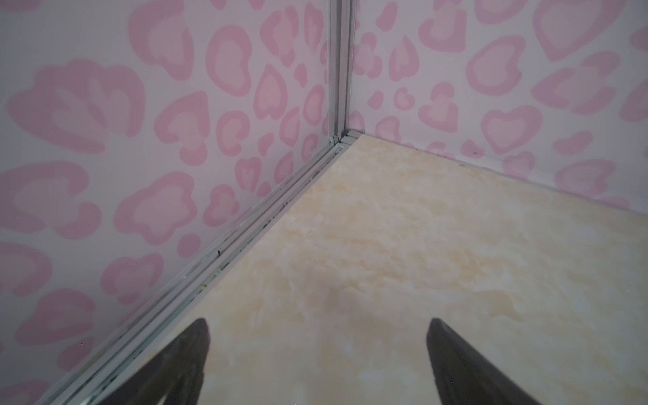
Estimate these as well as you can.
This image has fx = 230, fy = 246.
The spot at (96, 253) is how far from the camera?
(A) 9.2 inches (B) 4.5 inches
A

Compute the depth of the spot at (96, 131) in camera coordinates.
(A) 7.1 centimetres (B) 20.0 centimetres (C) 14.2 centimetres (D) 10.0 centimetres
B

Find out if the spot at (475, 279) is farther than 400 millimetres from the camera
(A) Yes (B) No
B

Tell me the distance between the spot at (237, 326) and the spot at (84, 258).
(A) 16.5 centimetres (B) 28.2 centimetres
A

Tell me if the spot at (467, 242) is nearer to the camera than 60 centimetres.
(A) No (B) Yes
B

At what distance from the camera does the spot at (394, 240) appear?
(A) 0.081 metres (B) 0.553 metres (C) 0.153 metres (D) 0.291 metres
D

